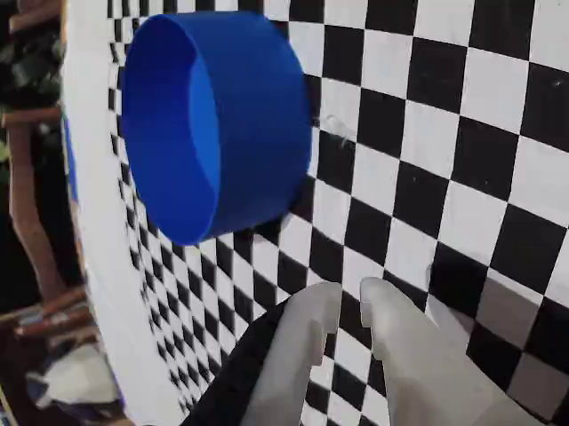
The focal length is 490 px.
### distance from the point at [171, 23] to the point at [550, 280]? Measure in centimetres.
18.0 cm

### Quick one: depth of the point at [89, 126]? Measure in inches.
16.9 in

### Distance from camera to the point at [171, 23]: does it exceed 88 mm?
yes

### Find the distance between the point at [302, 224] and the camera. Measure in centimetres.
20.0 cm

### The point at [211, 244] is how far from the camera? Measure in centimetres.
27.2 cm

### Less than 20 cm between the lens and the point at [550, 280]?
yes

